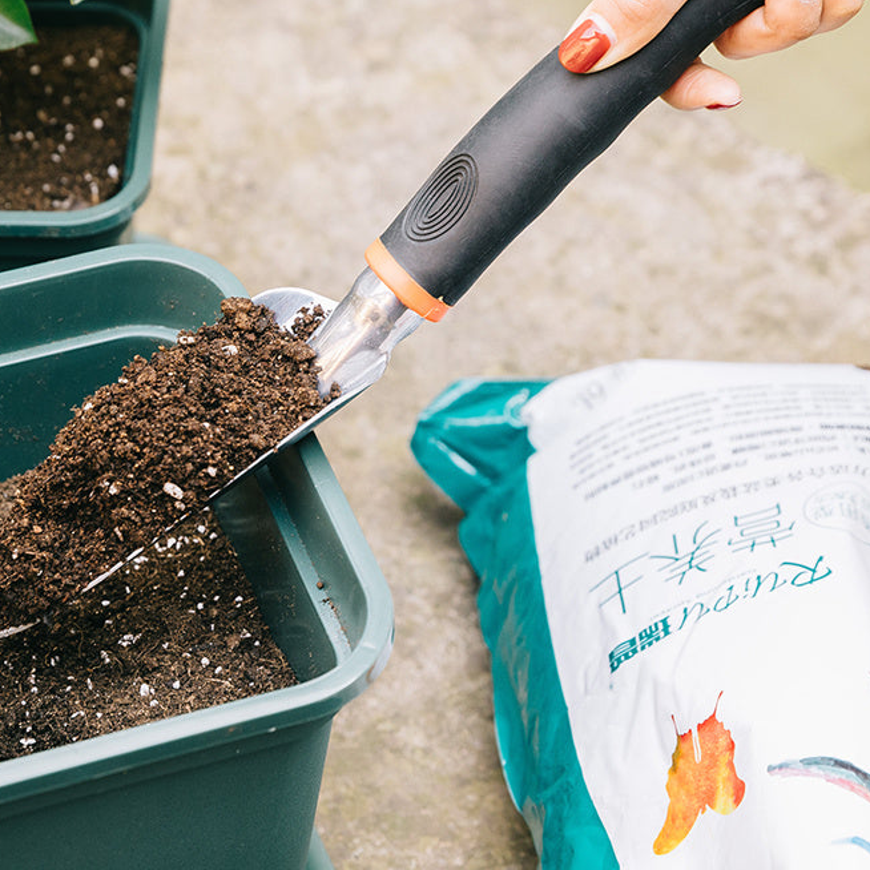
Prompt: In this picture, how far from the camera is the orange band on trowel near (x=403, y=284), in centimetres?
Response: 54.3 cm.

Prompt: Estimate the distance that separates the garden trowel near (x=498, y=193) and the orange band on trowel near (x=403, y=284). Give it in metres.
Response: 0.039 m.

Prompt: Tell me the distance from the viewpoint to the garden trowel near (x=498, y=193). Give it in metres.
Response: 0.538 m.

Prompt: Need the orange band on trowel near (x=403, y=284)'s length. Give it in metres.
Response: 0.030 m.

